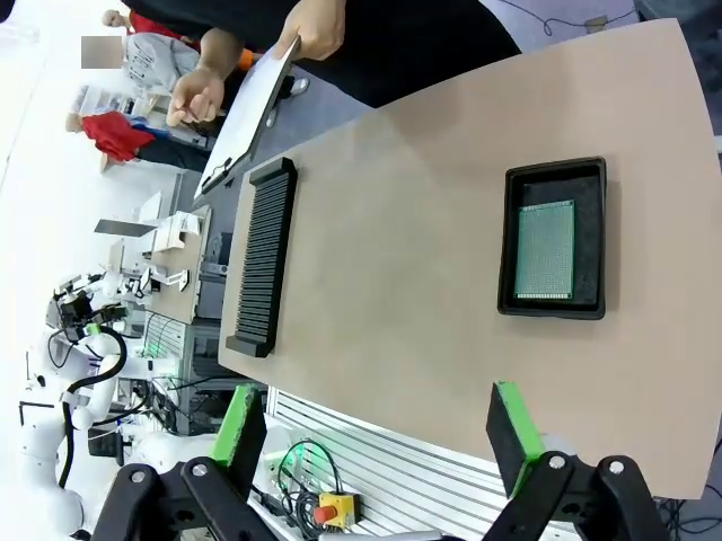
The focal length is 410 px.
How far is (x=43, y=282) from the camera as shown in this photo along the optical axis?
3881mm

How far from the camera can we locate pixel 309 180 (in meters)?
0.913

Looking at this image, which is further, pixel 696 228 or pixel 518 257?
pixel 518 257

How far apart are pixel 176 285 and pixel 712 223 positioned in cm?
227.4

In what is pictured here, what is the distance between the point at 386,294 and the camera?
26.69 inches

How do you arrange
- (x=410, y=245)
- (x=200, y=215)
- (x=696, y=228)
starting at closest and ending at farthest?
(x=696, y=228)
(x=410, y=245)
(x=200, y=215)

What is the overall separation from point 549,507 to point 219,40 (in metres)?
0.836

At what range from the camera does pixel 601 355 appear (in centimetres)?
40.2

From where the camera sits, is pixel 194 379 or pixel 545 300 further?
pixel 194 379

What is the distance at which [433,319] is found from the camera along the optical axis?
23.47 inches

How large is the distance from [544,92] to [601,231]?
23.2 cm

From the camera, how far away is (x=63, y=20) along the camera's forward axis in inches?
138.63

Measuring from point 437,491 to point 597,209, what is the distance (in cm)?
58.2

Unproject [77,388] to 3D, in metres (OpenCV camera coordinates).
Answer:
(-0.703, 0.271, 0.798)

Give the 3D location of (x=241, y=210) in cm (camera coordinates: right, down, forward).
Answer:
(-36.2, -20.4, 116.5)

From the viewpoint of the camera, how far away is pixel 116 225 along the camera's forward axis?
203.7 centimetres

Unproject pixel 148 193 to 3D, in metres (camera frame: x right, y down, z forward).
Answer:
(-2.869, -1.137, 4.822)

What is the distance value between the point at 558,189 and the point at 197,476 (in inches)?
19.73

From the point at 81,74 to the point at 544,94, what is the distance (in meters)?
5.772

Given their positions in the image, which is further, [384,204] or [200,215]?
[200,215]

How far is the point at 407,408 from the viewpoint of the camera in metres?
0.606

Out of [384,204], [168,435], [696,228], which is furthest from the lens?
[168,435]

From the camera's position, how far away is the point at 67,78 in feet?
12.451
